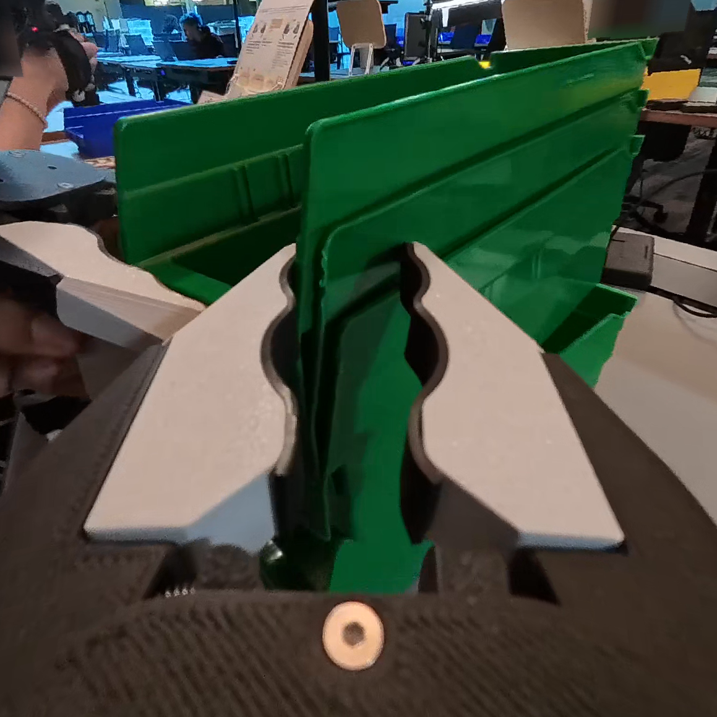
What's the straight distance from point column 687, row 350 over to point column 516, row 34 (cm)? 188.0
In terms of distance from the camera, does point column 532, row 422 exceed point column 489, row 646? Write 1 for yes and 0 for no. 1
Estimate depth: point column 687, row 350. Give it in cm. 47.2
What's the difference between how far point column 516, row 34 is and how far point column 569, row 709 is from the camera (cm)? 176.4
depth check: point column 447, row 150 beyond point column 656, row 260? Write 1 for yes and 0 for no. 0
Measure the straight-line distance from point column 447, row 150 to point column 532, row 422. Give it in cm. 9.6
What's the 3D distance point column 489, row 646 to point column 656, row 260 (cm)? 70.0
